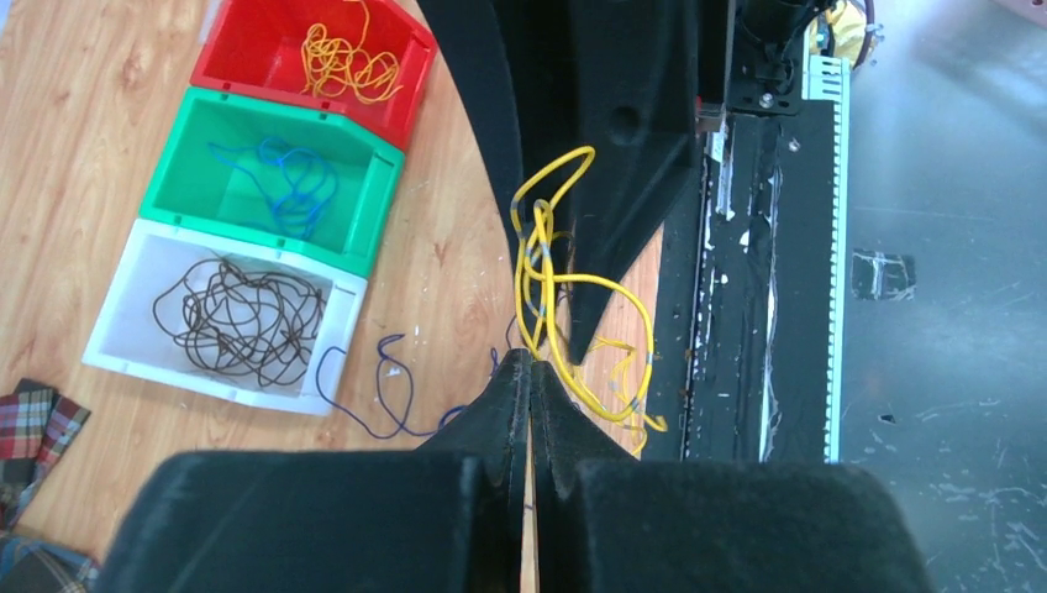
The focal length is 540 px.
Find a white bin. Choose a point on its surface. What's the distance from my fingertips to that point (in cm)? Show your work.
Where the fingertips would meet: pixel (530, 368), depth ≈ 14.9 cm
White bin: pixel (132, 349), depth ≈ 42.6 cm
Ahead = object depth − fingertip depth = 42.6 − 14.9 = 27.7 cm
Right of the fingertips ≈ -32.2 cm
Down from the fingertips ≈ 1.9 cm
Total distance = √(ahead² + right² + down²) = √(27.7² + (-32.2)² + 1.9²) = 42.5 cm
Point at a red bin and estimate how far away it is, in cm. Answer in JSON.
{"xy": [248, 64], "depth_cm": 49.9}
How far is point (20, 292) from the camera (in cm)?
49.7
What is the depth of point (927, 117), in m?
0.513
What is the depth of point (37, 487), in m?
0.459
